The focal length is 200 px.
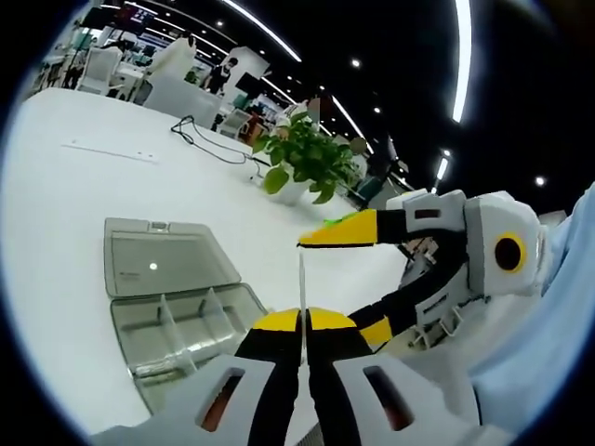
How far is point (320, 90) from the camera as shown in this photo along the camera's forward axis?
4450mm

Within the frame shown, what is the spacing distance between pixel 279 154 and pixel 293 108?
1057mm

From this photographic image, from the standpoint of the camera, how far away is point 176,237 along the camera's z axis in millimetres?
228

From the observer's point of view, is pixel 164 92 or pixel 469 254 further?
pixel 164 92

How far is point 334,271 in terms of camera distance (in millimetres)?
498

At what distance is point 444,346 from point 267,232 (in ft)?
1.39

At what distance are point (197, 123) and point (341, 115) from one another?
4974 mm

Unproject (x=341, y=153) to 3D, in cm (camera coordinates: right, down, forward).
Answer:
(13.3, -23.1, 62.2)

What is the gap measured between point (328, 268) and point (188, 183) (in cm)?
40.4

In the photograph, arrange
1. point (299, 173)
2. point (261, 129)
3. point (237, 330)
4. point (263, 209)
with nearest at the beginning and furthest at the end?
1. point (237, 330)
2. point (263, 209)
3. point (299, 173)
4. point (261, 129)

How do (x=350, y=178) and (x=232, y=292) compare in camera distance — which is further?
(x=350, y=178)

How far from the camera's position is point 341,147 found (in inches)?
24.73

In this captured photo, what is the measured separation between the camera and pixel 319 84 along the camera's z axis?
429.3 cm

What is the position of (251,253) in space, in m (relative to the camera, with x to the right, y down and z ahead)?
(-0.094, 0.057, 0.354)

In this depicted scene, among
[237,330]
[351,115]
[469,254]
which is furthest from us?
[351,115]

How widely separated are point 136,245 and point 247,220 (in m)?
0.28

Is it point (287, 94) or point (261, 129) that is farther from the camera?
point (287, 94)

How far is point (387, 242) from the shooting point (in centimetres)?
11.4

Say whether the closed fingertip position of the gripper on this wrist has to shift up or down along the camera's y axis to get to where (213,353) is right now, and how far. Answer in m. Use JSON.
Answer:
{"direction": "down", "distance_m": 0.080}

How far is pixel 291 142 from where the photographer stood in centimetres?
60.0

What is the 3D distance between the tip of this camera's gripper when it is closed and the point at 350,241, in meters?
0.05

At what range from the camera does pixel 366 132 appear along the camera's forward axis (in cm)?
494.7

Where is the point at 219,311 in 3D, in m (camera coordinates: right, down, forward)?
(-0.080, 0.087, 0.165)

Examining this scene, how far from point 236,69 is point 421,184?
6044 mm

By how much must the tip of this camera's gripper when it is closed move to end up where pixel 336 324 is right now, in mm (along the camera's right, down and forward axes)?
(13, -9, -31)

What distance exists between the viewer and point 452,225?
0.373ft

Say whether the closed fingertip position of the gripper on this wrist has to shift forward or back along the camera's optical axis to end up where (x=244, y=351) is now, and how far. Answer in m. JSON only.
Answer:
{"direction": "back", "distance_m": 0.053}
